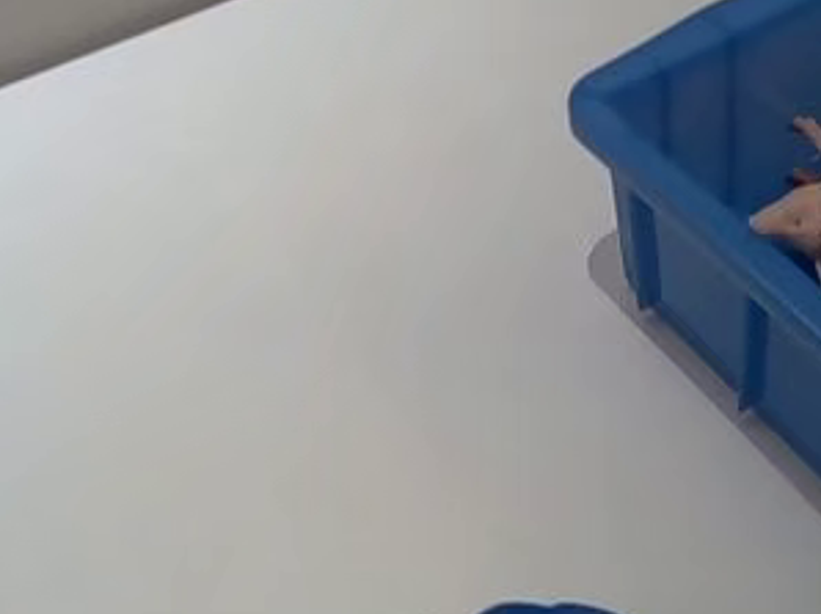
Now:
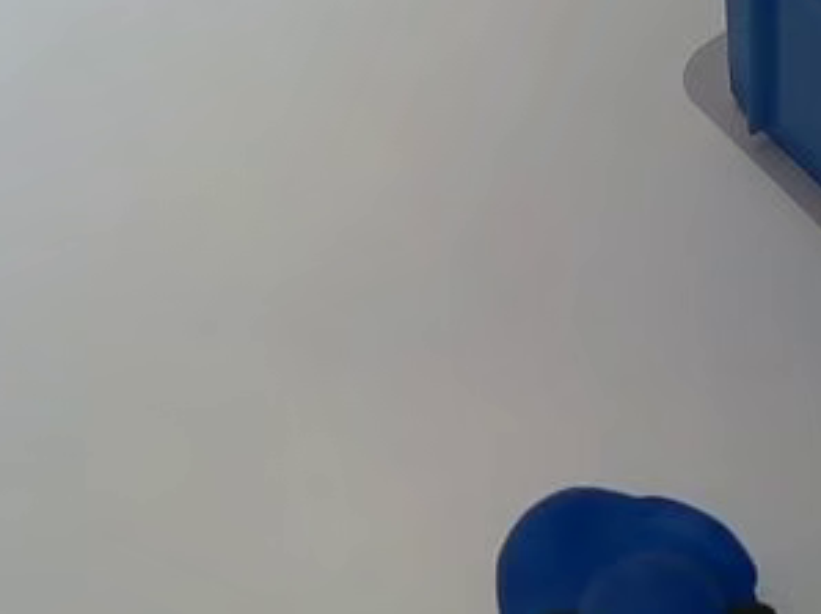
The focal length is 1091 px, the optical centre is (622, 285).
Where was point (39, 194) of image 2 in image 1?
[50, 364]
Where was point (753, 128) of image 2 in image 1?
[642, 305]
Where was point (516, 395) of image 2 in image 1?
[451, 526]
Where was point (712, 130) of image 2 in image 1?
[610, 306]
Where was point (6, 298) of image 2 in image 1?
[22, 453]
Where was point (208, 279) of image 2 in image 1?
[195, 435]
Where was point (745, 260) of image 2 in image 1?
[635, 412]
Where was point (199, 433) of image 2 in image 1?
[189, 564]
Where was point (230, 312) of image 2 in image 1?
[214, 462]
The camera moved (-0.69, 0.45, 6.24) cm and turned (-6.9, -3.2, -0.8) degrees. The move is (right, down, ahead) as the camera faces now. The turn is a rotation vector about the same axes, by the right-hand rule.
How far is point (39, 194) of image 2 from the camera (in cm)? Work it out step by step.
In image 1: (50, 364)
Lens distortion: small
Without the rotation = (50, 364) rotated by (6.9, 3.2, 0.8) degrees = (126, 225)
Parallax in x = 126 - 39 = 87 px
Pixels from centre = 126 - 622 = -496 px
Depth = (focal length * move right - pixels from centre * move ahead) / parallax = (1091 * (-0.69) - (-496) * 6.24) / 87 = (-752.79 - (-3095.04)) / 87 = 2342.25 / 87 = 26.9 cm
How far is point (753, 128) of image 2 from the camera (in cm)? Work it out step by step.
In image 1: (642, 305)
Lens distortion: small
Without the rotation = (642, 305) rotated by (6.9, 3.2, 0.8) degrees = (704, 174)
Parallax in x = 704 - 753 = -49 px
Pixels from centre = 704 - 622 = 82 px
Depth = (focal length * move right - pixels from centre * move ahead) / parallax = (1091 * (-0.69) - 82 * 6.24) / (-49) = (-752.79 - 511.68) / (-49) = -1264.47 / (-49) = 25.8 cm
